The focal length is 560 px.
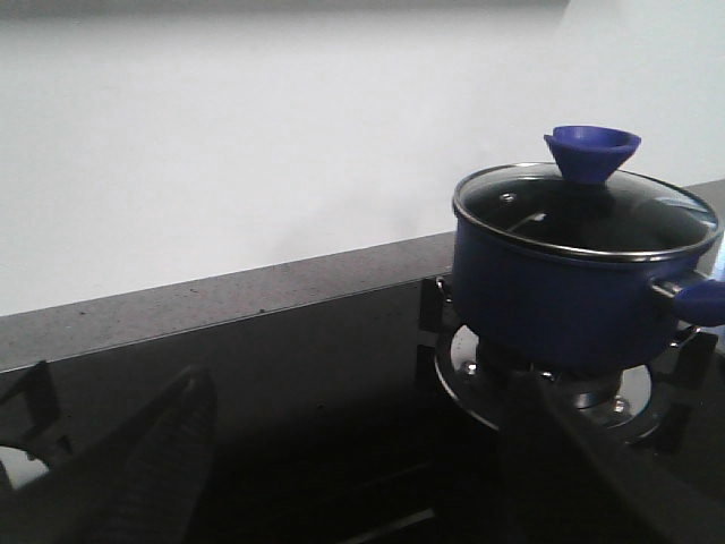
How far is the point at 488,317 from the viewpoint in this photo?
37.2 centimetres

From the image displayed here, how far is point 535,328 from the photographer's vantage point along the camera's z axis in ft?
1.144

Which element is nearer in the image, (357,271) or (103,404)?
(103,404)

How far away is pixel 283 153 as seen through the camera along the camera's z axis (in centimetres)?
56.5

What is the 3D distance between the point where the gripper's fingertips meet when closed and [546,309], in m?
0.249

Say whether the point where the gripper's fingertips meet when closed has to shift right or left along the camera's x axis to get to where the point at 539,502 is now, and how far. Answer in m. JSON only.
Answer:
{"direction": "right", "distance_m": 0.030}

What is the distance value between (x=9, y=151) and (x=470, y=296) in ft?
1.288

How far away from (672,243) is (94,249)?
47.7cm

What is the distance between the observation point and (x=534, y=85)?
0.651 metres

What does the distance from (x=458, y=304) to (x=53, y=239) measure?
1.209 ft

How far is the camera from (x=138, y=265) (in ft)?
1.819

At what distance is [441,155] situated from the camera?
2.105 feet

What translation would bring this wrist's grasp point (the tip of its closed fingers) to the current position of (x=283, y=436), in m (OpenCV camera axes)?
(-0.056, 0.100, 0.280)

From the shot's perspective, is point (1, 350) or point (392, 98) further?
point (392, 98)

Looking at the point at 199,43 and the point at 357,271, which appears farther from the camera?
the point at 357,271

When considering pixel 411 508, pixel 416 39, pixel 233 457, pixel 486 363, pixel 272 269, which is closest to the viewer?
pixel 411 508

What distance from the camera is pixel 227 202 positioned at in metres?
0.562

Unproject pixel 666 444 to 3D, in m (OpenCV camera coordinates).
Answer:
(0.202, 0.130, 0.375)

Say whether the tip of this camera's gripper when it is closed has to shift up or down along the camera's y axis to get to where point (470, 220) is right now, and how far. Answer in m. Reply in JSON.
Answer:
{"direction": "up", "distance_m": 0.052}

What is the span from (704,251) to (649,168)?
0.518 m

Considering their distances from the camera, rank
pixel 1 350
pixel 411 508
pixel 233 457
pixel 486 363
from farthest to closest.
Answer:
pixel 1 350 → pixel 486 363 → pixel 233 457 → pixel 411 508

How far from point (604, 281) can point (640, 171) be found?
0.537m

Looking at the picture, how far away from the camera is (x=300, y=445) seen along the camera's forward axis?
0.389 meters

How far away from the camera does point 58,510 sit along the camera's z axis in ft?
0.212

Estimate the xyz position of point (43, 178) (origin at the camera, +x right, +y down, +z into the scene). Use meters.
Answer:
(-0.275, -0.061, 0.486)

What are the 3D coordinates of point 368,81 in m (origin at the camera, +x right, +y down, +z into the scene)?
(0.006, -0.171, 0.569)

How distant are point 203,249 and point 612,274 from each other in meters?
0.400
